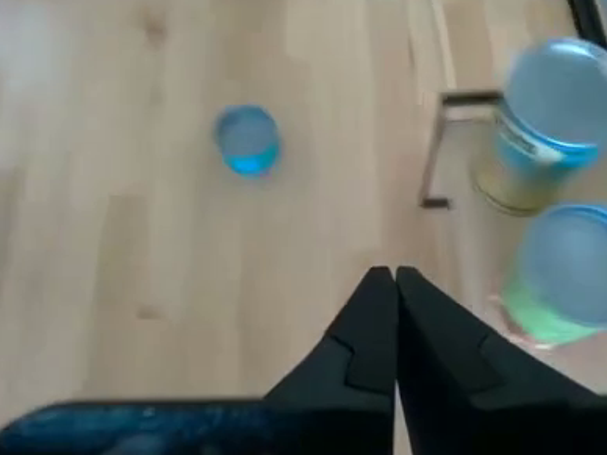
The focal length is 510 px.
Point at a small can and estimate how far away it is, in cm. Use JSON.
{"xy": [563, 111], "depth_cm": 26.5}
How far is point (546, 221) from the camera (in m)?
0.256
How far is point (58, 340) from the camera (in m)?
0.473
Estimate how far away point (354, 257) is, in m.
0.491
